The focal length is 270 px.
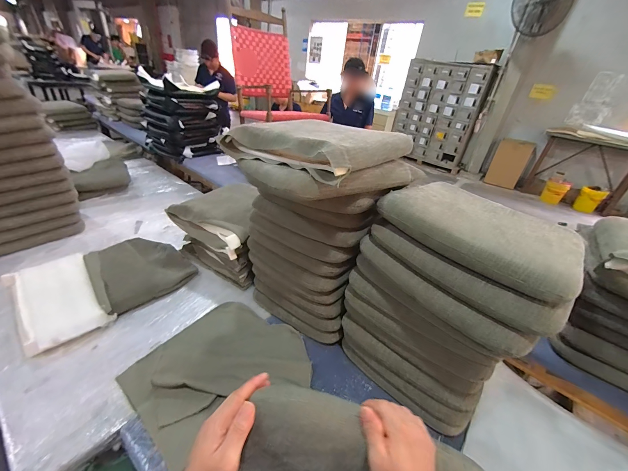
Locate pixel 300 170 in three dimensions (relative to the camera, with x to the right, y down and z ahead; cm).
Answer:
(-3.0, -14.8, 60.9)

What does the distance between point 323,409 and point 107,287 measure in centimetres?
109.2

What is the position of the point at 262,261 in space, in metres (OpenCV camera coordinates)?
(-0.203, 0.102, 1.052)

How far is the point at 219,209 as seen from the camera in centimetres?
123.1

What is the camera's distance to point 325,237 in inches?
32.38

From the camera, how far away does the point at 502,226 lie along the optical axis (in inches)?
25.30

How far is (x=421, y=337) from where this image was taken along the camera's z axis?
731 mm

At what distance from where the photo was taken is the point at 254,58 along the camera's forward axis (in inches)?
75.10

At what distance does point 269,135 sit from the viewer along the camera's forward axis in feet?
2.384

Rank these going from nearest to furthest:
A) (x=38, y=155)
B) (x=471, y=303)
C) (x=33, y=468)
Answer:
(x=471, y=303), (x=33, y=468), (x=38, y=155)

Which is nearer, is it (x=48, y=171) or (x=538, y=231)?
(x=538, y=231)

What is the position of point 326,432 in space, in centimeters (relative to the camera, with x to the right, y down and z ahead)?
(1.7, 26.6, 36.2)

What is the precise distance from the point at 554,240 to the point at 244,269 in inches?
41.52

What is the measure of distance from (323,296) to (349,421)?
21.71 inches

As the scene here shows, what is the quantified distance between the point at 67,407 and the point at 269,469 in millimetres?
745

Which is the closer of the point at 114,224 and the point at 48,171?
the point at 48,171

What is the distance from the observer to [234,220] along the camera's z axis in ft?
3.870

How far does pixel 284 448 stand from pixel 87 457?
2.304ft

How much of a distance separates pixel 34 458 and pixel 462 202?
4.264 ft

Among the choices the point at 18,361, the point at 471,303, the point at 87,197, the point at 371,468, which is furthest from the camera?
the point at 87,197

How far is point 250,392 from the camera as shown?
15.31 inches

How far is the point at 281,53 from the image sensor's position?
6.580 feet

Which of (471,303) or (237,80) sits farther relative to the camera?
(237,80)
